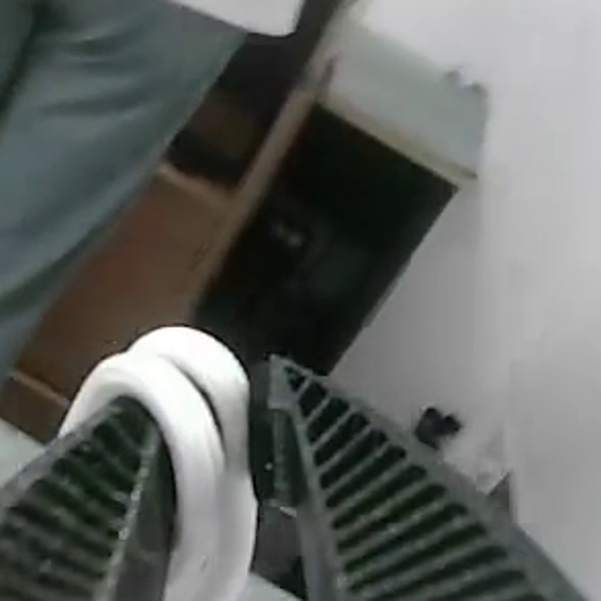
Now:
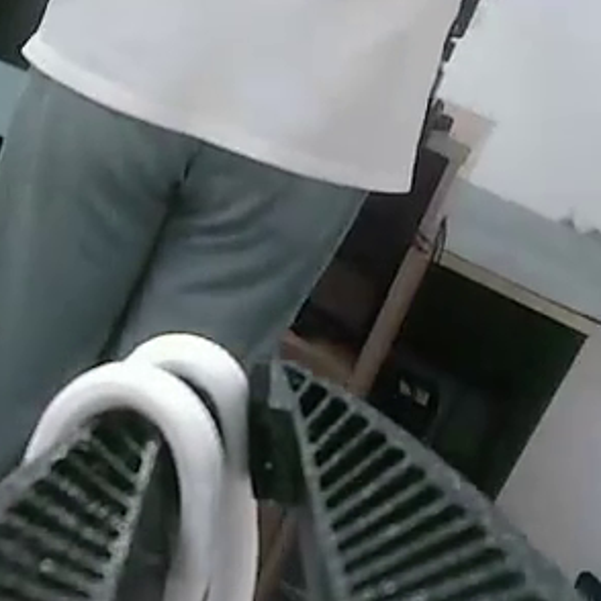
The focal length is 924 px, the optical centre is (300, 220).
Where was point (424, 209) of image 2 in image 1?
[311, 47]
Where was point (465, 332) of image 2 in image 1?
[342, 176]
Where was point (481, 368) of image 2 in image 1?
[355, 213]
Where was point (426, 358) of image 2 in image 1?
[303, 201]
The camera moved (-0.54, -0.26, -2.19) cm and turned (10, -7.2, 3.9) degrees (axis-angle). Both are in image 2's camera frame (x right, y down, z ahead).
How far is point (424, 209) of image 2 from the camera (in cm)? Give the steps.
In image 1: (311, 47)
Lens distortion: small
Corrected for the turn = (311, 47) rotated by (-10, 7.2, -3.9) degrees = (421, 205)
Shift in y = 205 - 209 = -4 px, too small to triangulate
Depth by eye: about 123.7 cm
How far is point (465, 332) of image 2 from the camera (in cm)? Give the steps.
In image 1: (342, 176)
Lens distortion: small
Corrected for the turn = (342, 176) rotated by (-10, 7.2, -3.9) degrees = (463, 332)
Shift in x = 463 - 465 = -2 px, too small to triangulate
Depth by eye: about 138.1 cm
